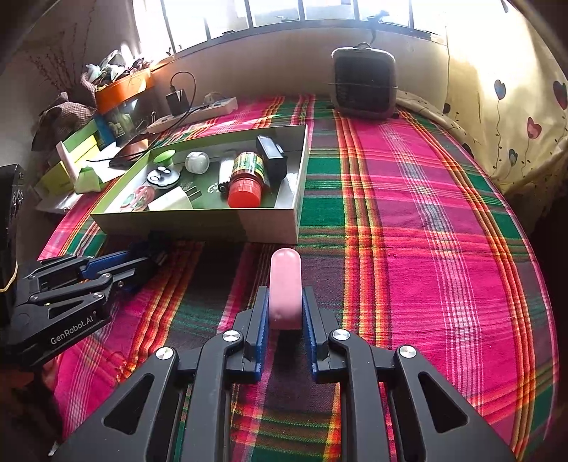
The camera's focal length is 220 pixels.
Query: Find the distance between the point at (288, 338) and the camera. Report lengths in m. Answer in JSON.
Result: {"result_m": 0.119}
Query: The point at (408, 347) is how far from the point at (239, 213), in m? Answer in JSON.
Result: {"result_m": 0.125}
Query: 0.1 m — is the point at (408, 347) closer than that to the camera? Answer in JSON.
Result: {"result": true}
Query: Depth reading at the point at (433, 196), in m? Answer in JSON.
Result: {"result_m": 0.179}
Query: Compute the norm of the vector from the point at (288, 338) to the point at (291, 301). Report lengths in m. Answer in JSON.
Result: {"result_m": 0.028}
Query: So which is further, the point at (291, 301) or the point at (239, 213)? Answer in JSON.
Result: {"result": "point at (239, 213)"}
